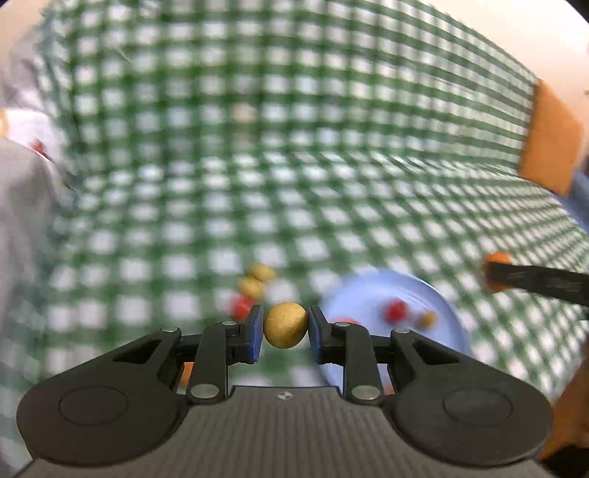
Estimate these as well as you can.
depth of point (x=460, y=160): 675 mm.
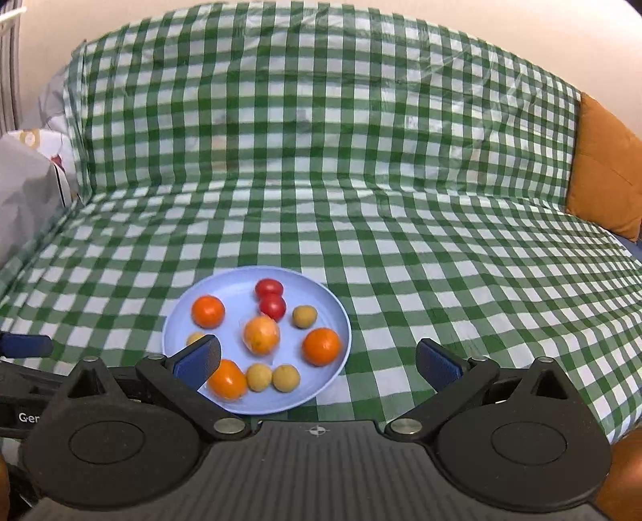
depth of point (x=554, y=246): 542 mm.
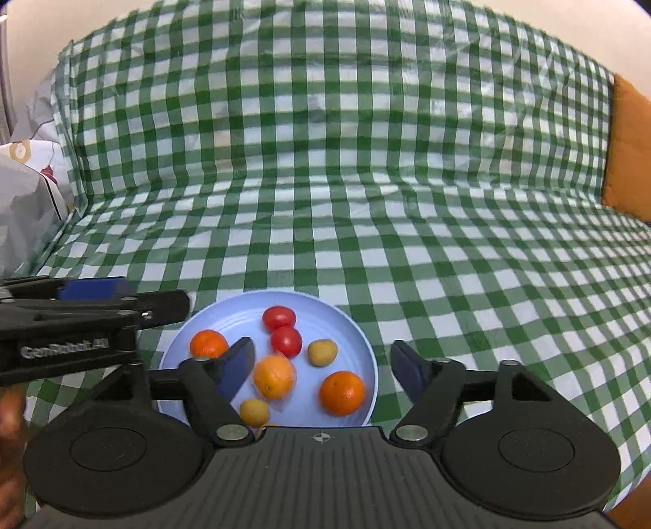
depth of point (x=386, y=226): 454 mm.
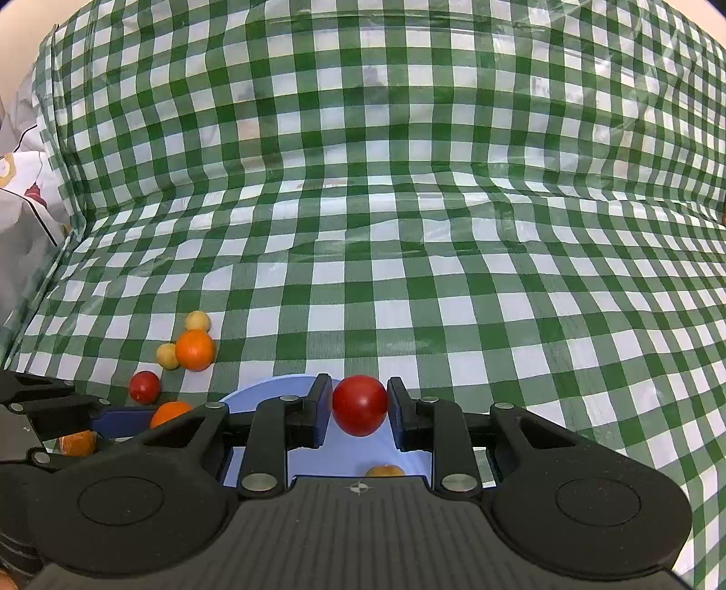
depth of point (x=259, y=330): 311 mm.
